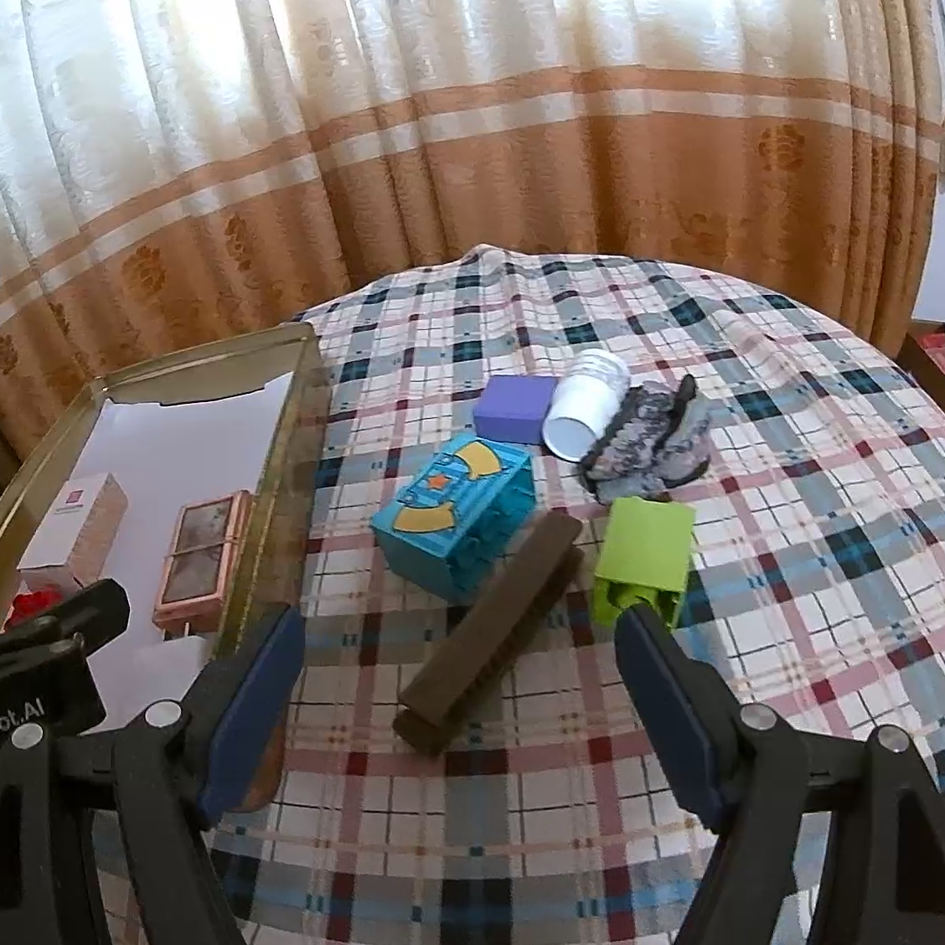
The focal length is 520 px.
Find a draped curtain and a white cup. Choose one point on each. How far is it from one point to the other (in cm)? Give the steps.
Draped curtain: pixel (452, 147), depth ≈ 50.8 cm
White cup: pixel (582, 411), depth ≈ 22.9 cm
Difference in the image plane ≈ 35.2 cm
Depth difference = 50.8 - 22.9 = 27.9 cm
Straight-line distance = √(difference in the image plane² + depth difference²) = √(35.2² + 27.9²) = 44.9 cm
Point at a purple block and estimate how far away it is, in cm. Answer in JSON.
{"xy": [515, 407], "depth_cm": 26.0}
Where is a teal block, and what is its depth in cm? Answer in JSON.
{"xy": [452, 517], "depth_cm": 19.5}
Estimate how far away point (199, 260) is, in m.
0.66
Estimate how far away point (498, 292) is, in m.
0.40
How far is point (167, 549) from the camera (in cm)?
23.9
